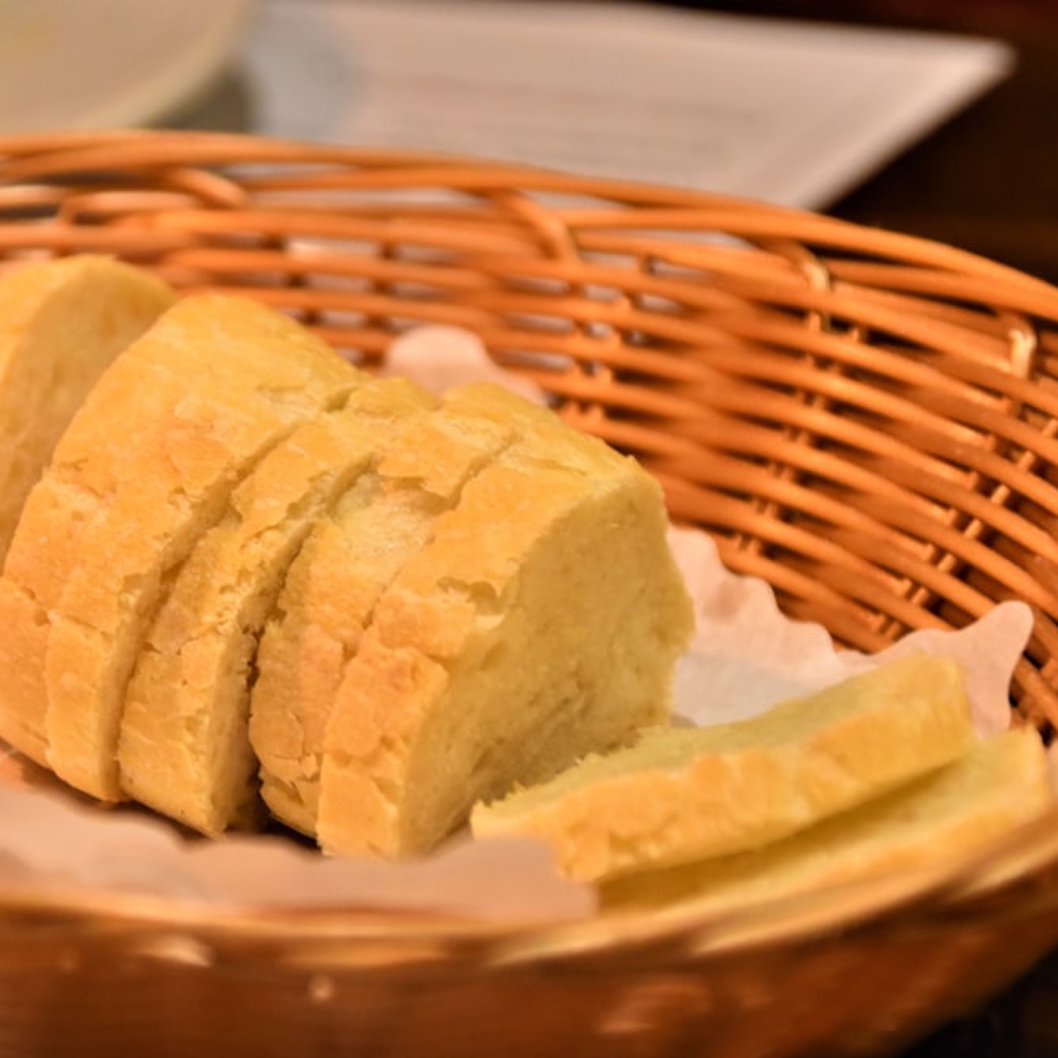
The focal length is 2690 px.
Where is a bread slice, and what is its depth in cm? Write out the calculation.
Pixel: (745, 775)
Endpoints: (478, 832), (969, 704)
Span in the image = sqrt((969 - 478)**2 + (832 - 704)**2) = 507 px
Real span ~ 7.5 cm
Depth = focal length * real span / span in the image = 2690 * 7.5 / 507 = 39.8 cm
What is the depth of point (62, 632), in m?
0.44
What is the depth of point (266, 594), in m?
0.44
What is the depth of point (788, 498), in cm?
52.3
